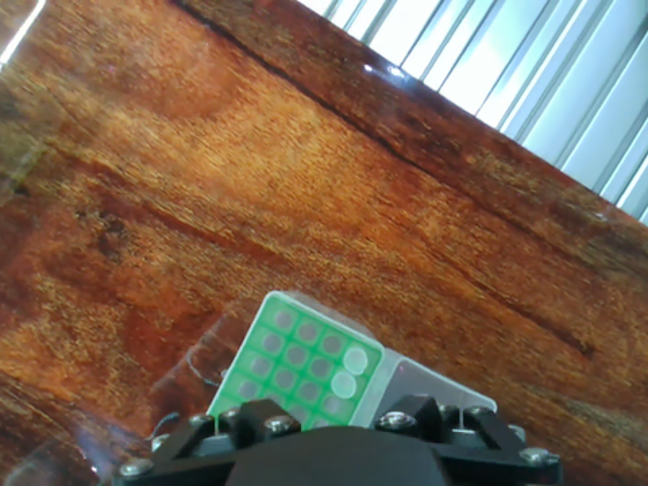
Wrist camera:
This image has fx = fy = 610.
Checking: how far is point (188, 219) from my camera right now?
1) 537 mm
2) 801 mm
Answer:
1
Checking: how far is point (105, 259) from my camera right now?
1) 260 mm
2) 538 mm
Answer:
2
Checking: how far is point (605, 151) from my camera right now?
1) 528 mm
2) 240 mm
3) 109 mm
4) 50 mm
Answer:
1
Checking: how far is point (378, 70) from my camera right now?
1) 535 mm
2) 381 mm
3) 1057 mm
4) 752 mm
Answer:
1
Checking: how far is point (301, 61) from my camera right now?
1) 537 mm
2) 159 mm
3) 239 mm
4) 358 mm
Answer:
1
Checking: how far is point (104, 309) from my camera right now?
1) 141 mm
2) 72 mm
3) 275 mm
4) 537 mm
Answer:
4
